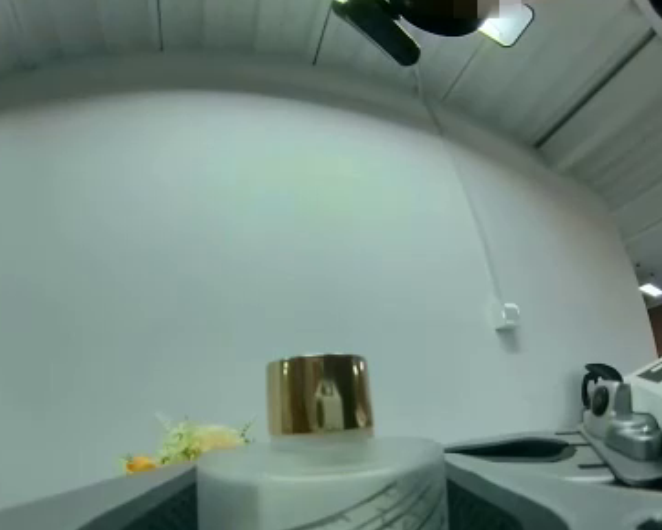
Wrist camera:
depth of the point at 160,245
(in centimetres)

57.5 cm

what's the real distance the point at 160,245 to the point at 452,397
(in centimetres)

79.7 cm

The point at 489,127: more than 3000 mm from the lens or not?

no

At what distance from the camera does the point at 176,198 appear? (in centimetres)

63.3 cm

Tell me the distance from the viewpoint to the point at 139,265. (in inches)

21.5 in

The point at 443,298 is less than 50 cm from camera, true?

no

